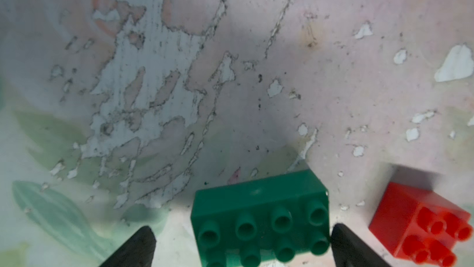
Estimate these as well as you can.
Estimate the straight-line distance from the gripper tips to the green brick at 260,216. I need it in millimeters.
16
